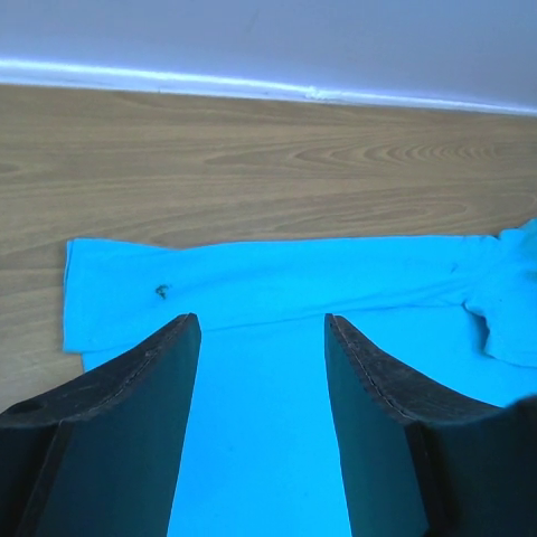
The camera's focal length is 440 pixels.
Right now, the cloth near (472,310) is 39.7 centimetres from the gripper tips.
